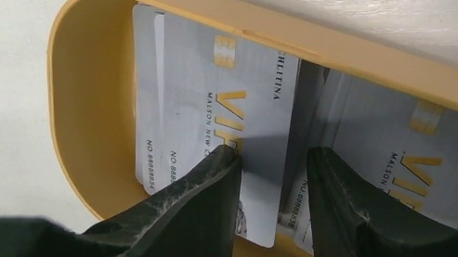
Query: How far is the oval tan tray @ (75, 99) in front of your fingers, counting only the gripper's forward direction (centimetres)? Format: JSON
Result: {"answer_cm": 2.7}
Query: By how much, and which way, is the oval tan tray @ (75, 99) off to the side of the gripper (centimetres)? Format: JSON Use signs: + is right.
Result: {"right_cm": -8.3}
